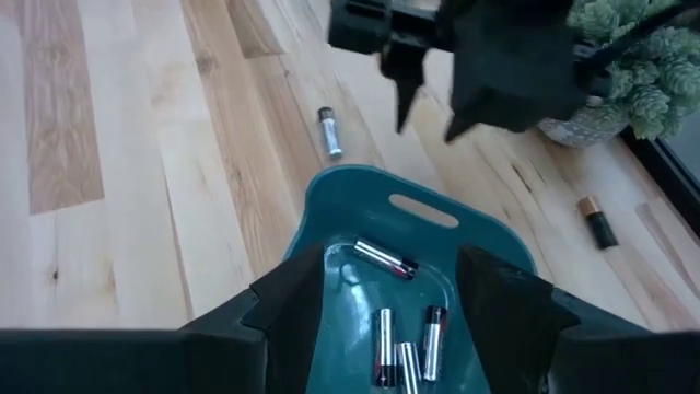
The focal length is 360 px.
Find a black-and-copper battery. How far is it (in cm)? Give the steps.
Position in the image: (602, 230)
Edges: (585, 198), (609, 246)
Size in pixels = sqrt((609 - 585)**2 + (246 - 198)**2) = 54 px
True size ~ 4.9 cm
Distance from the camera = focal length * true size / size in pixels = 360 * 4.9 / 54 = 32.7 cm
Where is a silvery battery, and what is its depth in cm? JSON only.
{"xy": [326, 116], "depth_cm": 32.5}
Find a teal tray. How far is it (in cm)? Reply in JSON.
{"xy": [351, 211], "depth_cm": 24.7}
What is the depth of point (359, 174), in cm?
22.0
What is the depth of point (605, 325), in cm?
5.9
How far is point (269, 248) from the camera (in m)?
0.27
